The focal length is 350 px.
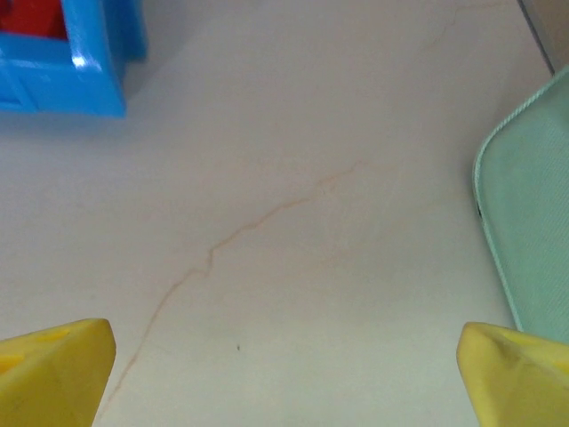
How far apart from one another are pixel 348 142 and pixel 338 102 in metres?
0.031

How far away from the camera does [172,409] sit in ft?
0.495

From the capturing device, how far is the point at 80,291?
0.162 meters

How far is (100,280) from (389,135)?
0.614 ft

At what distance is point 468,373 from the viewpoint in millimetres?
91

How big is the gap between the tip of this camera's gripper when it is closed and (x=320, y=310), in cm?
8.7

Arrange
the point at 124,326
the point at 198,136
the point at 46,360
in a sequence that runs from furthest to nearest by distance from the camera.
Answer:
the point at 198,136 → the point at 124,326 → the point at 46,360

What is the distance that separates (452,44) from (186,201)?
0.786ft

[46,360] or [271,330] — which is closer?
[46,360]

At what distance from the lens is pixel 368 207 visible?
0.204 meters

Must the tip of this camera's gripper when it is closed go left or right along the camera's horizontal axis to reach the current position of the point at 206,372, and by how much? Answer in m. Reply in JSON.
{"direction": "left", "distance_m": 0.036}

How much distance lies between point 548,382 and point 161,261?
0.508 feet

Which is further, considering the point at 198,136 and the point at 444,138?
the point at 444,138

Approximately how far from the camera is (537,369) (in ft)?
0.221

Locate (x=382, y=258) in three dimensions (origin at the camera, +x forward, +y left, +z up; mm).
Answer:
(194, -56, -25)

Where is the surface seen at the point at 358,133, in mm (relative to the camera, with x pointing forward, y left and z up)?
(223, -49, 51)

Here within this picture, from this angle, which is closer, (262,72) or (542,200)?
(542,200)

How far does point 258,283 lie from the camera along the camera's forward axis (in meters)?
0.177

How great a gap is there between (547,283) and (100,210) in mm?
226

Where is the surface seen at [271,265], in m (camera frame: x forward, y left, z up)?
(0.182, 0.006, -0.027)

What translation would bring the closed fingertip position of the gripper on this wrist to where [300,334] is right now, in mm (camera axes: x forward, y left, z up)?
(78, -8, -26)

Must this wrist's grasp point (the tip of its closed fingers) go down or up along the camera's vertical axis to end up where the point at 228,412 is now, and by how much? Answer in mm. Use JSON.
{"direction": "down", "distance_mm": 55}

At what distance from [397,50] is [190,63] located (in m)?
0.151

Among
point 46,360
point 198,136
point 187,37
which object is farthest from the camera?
point 187,37

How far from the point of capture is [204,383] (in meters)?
0.156

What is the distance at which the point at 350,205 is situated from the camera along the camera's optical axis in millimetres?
203

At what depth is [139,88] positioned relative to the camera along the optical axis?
0.208 m
